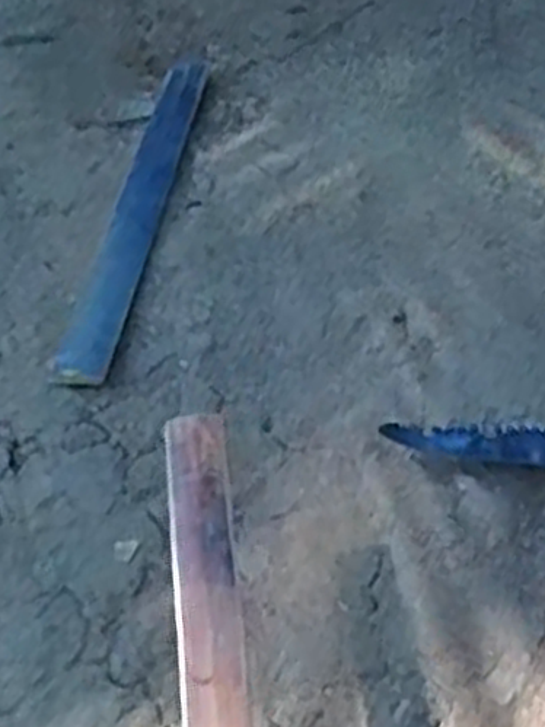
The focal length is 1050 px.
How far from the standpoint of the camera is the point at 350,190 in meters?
0.845

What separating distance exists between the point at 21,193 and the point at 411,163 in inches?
12.78

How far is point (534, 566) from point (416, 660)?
93 mm

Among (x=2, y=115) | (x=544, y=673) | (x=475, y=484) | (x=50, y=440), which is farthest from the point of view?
(x=2, y=115)

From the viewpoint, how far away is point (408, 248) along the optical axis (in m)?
0.800

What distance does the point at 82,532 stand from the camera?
2.272 feet

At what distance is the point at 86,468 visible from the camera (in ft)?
2.371

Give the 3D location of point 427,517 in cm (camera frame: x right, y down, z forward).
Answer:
(10.0, 9.8, 67.0)

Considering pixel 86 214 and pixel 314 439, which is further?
pixel 86 214

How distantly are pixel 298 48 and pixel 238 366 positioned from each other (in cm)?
38.1

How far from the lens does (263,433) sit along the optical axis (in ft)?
2.406

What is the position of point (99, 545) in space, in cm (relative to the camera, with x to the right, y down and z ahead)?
(-10.5, 11.2, 68.2)

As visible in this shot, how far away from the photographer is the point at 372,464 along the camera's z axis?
705 millimetres

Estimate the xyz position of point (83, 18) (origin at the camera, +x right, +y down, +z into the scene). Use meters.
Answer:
(-0.189, -0.348, 1.056)

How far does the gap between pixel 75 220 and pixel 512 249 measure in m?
0.350

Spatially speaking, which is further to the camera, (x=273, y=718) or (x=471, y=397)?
(x=471, y=397)

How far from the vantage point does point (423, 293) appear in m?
0.763

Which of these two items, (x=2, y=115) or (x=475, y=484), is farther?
(x=2, y=115)

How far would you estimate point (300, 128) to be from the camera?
89.9 cm

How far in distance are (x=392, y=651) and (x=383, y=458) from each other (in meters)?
0.131

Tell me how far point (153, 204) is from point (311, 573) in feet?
1.104

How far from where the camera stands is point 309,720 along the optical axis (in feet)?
2.011

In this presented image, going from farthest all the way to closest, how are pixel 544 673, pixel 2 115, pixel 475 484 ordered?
pixel 2 115, pixel 475 484, pixel 544 673
